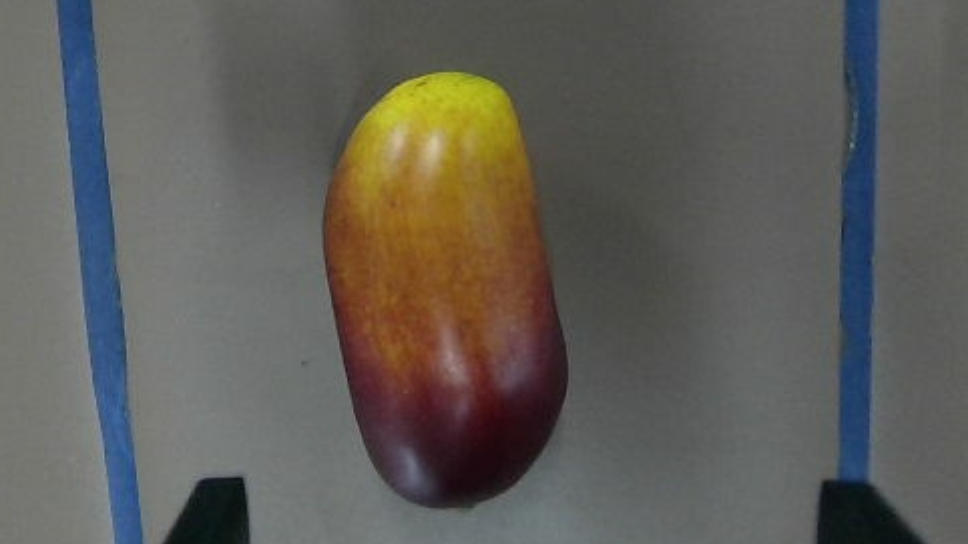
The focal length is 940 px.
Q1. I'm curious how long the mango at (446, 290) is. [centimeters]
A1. 12.4

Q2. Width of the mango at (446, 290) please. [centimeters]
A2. 6.4

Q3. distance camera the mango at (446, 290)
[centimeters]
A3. 25.9

